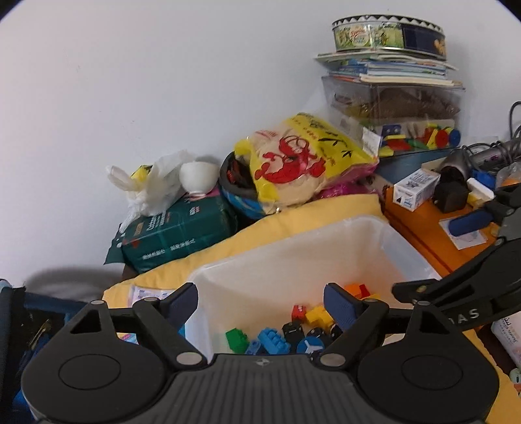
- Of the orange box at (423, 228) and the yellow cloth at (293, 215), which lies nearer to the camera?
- It looks like the orange box is nearer.
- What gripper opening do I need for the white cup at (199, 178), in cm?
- Close to 8.7 centimeters.
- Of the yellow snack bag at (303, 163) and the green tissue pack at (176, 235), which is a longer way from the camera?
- The green tissue pack is farther.
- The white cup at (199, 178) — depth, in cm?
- Looks like 52.0 centimeters.
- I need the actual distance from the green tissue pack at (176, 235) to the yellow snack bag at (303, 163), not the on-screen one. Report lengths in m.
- Looks like 0.295 meters.
